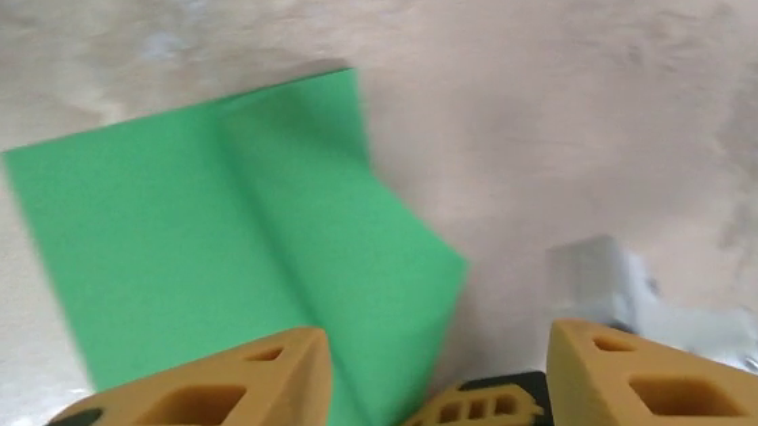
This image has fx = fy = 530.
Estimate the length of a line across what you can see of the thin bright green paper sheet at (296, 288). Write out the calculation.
True span ≈ 13.0 cm
Edges: (77, 342), (450, 251)
Span in pixels = √((450 − 77)² + (342 − 251)²) = 384 px
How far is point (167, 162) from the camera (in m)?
0.146
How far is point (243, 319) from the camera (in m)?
0.168
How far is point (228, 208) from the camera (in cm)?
15.9
